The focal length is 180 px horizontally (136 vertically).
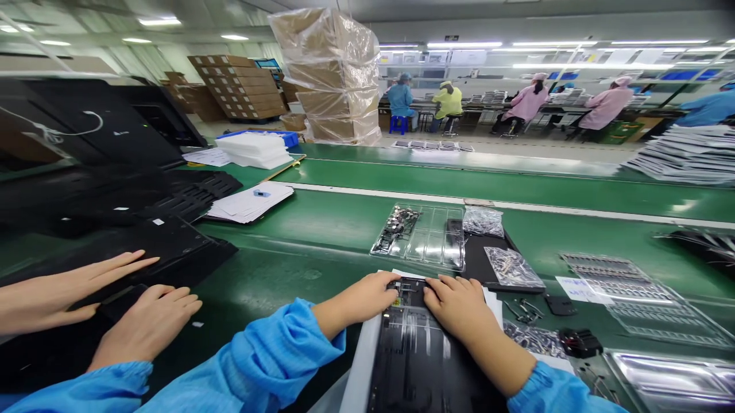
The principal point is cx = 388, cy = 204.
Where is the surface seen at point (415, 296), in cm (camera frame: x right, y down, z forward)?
(4.7, 21.1, 31.0)

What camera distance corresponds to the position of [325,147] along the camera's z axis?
1.348 meters

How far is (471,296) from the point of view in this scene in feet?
0.909

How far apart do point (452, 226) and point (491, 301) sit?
25.1cm

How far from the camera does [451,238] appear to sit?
481 millimetres

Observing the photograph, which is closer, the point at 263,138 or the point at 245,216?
the point at 245,216

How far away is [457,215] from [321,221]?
17.15 inches

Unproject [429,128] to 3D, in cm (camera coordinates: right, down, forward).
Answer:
(94.8, -232.9, 409.2)

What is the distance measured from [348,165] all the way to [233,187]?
1362 millimetres

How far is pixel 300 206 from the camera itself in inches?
25.19

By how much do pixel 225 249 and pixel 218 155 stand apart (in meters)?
0.932

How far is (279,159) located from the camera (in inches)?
34.05

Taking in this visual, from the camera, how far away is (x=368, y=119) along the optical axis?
4.455ft

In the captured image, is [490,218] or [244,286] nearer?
[244,286]

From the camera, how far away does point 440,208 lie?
58.8 centimetres

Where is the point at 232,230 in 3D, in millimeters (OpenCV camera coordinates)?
(-464, 101, 529)

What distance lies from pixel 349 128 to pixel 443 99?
124.14 inches

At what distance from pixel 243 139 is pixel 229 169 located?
0.696ft

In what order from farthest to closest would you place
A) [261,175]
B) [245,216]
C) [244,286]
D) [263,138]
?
1. [263,138]
2. [261,175]
3. [245,216]
4. [244,286]

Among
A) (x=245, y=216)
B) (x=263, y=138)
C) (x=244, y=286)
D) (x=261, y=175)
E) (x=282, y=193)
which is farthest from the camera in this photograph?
(x=263, y=138)

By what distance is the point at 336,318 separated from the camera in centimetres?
21.1

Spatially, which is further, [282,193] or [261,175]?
[261,175]

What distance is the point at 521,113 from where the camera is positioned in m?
3.025
